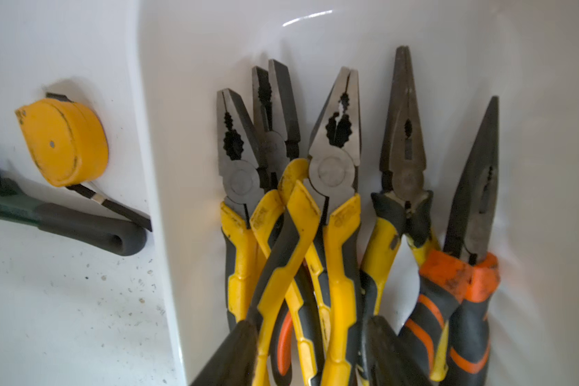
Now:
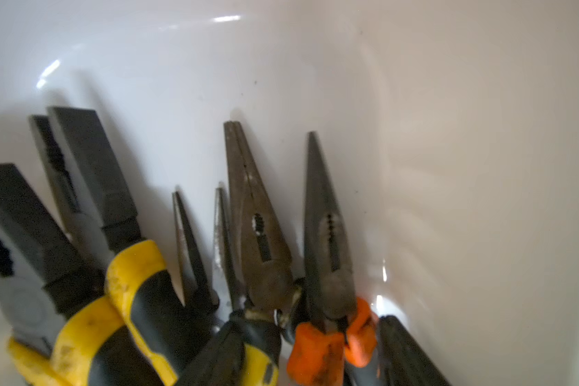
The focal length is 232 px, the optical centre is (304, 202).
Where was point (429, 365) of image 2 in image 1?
on the gripper
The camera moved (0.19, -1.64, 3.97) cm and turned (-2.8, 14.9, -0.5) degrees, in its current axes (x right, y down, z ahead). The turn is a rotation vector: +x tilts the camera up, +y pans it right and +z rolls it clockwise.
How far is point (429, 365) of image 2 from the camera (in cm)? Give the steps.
In image 1: it moves with the camera, so can't triangulate
Depth by eye: about 6.7 cm
